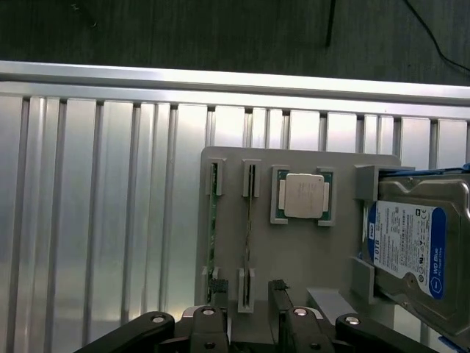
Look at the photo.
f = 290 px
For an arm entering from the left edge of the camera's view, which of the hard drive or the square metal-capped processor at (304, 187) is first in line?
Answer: the square metal-capped processor
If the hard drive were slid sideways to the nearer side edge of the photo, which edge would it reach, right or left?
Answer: right
